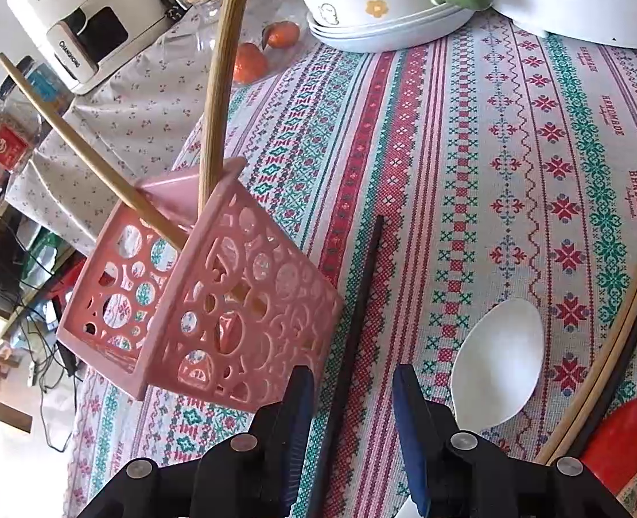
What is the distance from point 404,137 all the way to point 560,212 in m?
0.11

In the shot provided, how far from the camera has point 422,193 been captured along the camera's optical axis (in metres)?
0.19

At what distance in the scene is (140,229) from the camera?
5.74 inches

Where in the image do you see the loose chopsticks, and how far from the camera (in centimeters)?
(617, 341), 10.5 centimeters

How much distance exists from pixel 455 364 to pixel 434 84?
7.99 inches

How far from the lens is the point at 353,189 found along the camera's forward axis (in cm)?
21.2

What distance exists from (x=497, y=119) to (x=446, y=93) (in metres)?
0.05

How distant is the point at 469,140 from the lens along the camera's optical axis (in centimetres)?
19.3

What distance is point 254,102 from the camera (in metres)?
0.33

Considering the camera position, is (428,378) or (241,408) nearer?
(241,408)

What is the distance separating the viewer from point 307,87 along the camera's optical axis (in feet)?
0.97

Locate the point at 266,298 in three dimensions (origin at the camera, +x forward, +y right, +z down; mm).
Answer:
(126, -19, 14)

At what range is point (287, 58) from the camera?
1.150 ft

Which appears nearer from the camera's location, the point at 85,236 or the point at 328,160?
the point at 328,160

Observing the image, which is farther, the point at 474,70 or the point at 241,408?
the point at 474,70

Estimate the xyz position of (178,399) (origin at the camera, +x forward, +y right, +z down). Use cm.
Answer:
(19.7, -9.0, 8.5)

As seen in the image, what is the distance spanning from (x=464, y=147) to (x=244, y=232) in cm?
14.7

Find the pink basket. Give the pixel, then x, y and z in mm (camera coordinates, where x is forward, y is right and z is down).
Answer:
(216, 307), at (104, -31, 14)

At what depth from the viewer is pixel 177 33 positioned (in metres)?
0.42
